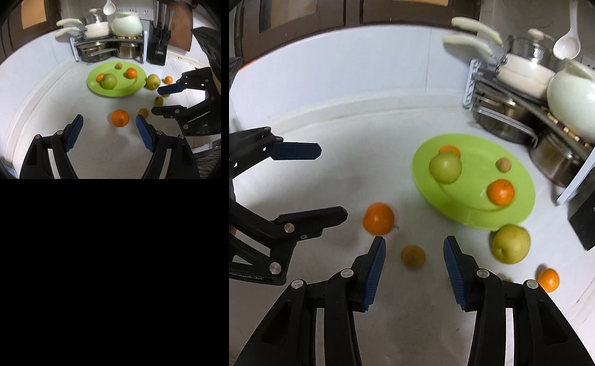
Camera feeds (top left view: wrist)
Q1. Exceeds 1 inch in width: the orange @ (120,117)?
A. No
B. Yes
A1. B. Yes

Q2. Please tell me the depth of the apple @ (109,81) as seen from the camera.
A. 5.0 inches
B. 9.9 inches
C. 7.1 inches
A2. B. 9.9 inches

